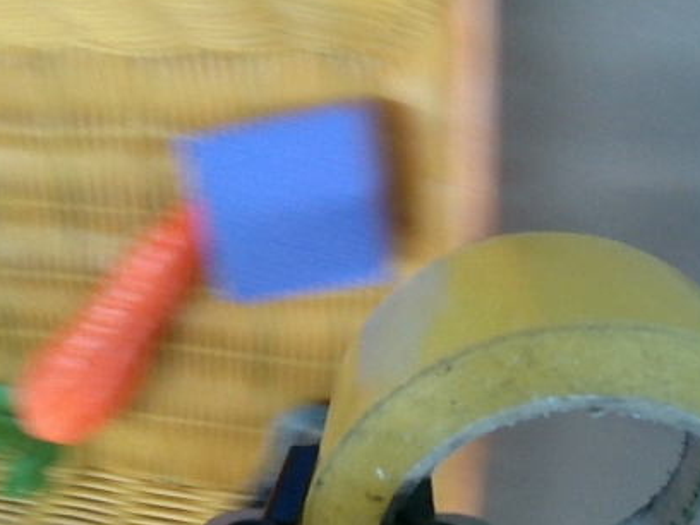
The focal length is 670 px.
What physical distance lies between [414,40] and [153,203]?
14.1 cm

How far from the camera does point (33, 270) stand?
0.325 meters

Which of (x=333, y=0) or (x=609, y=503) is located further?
(x=609, y=503)

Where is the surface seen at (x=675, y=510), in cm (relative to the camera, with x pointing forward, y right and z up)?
(16.1, 8.2, -6.2)

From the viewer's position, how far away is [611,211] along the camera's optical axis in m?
0.273

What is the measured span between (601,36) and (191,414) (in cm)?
25.3

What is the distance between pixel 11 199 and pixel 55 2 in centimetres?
10.5

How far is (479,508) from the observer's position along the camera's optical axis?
32.8 centimetres

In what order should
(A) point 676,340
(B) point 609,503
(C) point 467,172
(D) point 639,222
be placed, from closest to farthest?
(A) point 676,340 < (C) point 467,172 < (D) point 639,222 < (B) point 609,503

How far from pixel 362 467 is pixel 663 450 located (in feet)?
0.782

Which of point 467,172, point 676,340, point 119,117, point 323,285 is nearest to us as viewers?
point 676,340

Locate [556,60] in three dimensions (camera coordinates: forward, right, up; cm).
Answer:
(25.9, 8.2, 8.0)

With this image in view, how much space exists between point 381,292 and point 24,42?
183 mm

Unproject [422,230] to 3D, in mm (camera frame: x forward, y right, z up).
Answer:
(245, 27, 12)

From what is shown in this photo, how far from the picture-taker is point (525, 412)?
0.369ft

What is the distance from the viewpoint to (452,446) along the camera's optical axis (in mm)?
117

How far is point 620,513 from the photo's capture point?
0.316 m

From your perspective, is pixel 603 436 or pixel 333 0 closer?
pixel 333 0

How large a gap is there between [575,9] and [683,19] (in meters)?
0.042

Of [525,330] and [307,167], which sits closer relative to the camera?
[525,330]

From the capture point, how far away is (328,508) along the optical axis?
0.406ft

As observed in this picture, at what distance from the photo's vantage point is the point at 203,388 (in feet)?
1.071

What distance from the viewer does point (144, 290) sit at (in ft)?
0.929
